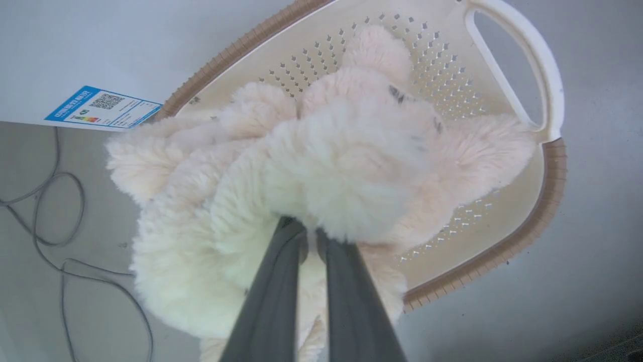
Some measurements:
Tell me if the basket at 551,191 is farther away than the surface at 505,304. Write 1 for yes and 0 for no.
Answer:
0
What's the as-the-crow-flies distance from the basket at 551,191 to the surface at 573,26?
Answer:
283 millimeters
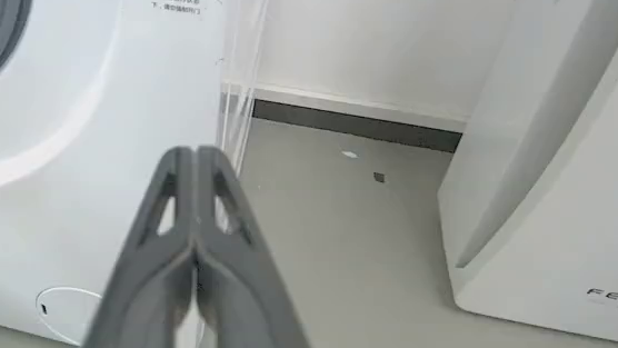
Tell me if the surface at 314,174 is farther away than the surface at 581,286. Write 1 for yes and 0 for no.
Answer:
1
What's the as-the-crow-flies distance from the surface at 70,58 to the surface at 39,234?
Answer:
182 millimeters
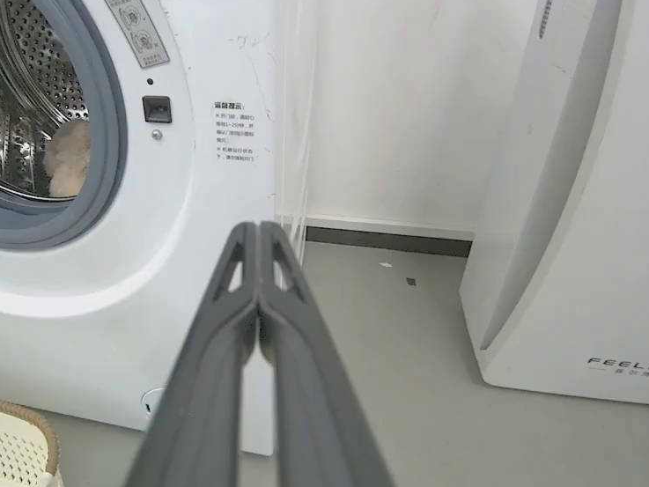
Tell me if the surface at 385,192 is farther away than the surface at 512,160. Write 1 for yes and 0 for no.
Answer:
1
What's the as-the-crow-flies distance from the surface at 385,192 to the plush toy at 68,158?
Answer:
599 millimeters
